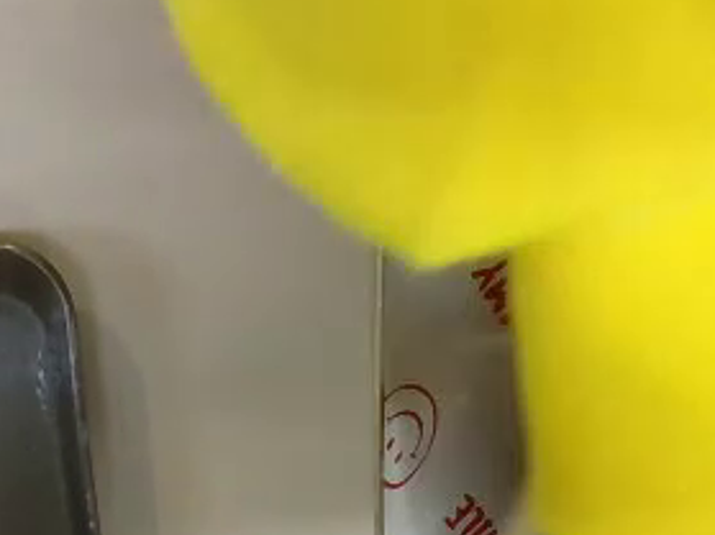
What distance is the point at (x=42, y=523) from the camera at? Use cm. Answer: 35.5 centimeters
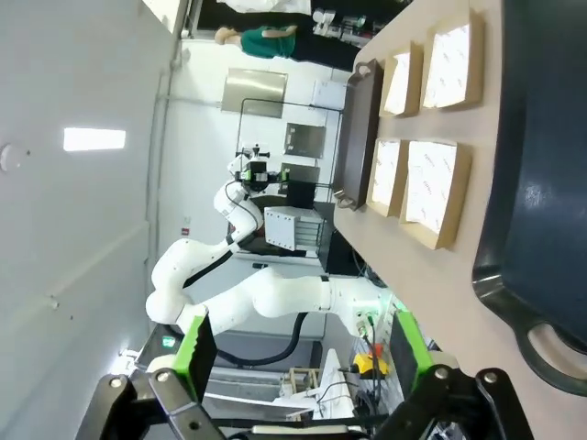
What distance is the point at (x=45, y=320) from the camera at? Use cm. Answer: 193.0 centimeters
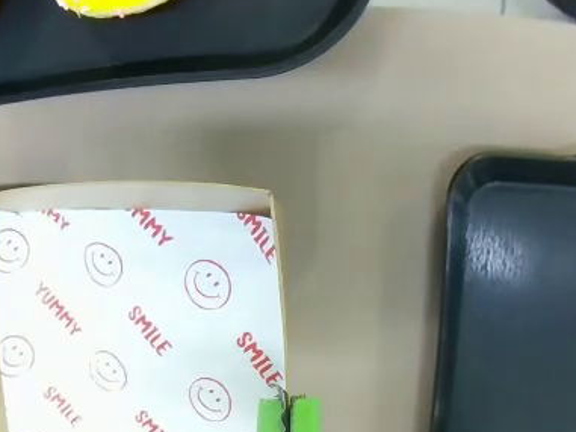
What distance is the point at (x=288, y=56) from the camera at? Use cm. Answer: 24.0 centimeters
